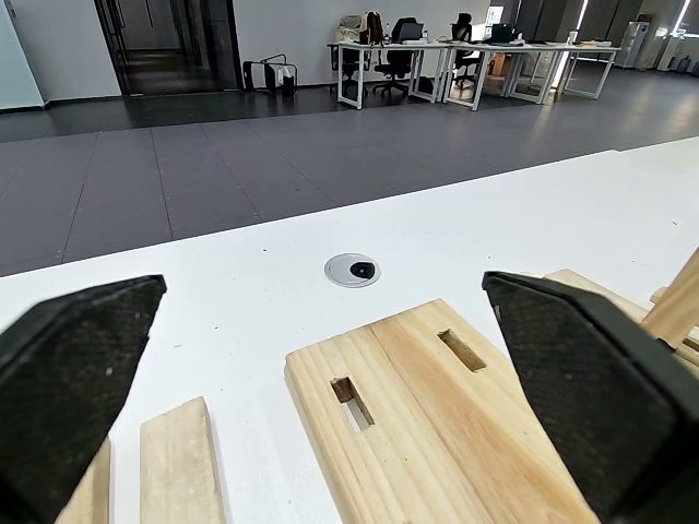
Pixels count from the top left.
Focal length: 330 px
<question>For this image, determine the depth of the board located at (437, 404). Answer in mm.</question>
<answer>209 millimeters</answer>
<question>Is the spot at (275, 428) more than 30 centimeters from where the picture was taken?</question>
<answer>nope</answer>
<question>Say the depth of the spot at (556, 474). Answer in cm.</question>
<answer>17.5 centimeters</answer>
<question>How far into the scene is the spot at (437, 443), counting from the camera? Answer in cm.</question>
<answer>18.9 centimeters</answer>
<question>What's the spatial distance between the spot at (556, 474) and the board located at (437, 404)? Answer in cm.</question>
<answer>6.8 centimeters</answer>
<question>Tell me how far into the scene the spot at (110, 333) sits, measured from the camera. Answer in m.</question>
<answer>0.073 meters</answer>
